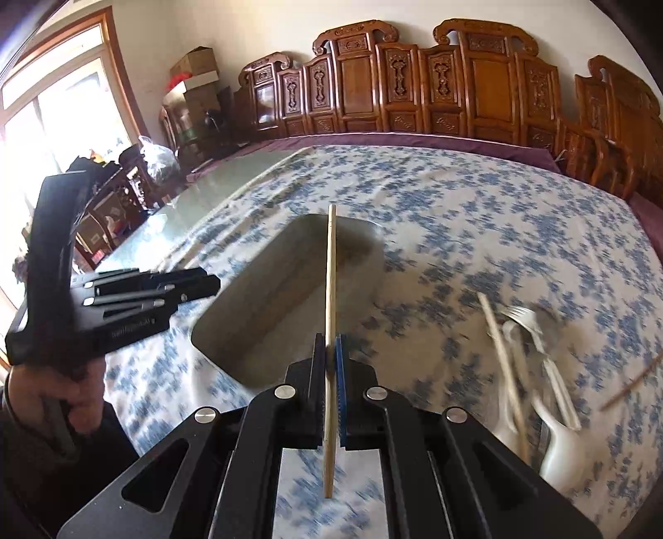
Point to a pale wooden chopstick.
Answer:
(330, 290)

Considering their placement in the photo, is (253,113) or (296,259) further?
(253,113)

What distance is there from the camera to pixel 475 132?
892 mm

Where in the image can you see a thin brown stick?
(630, 384)

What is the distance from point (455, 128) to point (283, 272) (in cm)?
114.0

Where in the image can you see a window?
(53, 124)

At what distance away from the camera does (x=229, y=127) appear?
62.67 inches

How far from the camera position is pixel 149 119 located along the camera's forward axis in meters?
1.40

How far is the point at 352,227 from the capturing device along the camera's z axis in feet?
0.95

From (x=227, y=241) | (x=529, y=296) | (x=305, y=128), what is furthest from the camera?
(x=305, y=128)

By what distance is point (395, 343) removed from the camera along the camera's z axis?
8.77 inches

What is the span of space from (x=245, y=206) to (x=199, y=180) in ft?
1.62

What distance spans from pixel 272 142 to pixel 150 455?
172.0 cm

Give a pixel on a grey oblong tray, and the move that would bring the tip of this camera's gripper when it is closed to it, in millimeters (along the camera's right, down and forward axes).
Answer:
(223, 309), offset (-110, -6, 118)

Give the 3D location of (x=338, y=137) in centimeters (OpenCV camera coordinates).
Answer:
(4.5, -73.3, 117.6)

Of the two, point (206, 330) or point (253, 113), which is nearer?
point (206, 330)

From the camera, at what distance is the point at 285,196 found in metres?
0.49

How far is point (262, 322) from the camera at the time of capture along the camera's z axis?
0.27 m

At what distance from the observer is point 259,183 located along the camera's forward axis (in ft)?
1.93

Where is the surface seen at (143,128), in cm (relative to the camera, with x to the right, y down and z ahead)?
(-153.9, -125.0, 140.1)

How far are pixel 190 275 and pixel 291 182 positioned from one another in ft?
1.30
